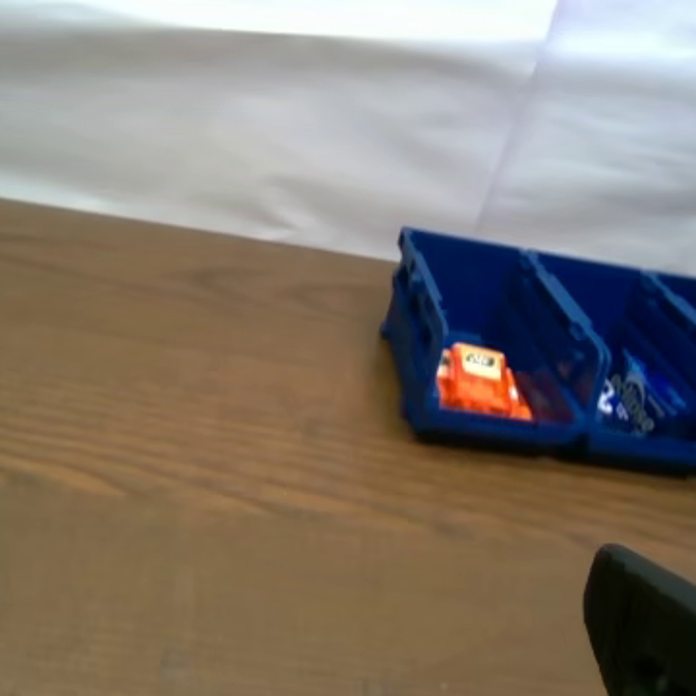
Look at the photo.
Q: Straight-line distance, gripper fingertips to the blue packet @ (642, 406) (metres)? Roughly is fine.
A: ~0.39 m
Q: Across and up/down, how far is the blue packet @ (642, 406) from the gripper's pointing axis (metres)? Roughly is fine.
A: 0.22 m right, 0.14 m down
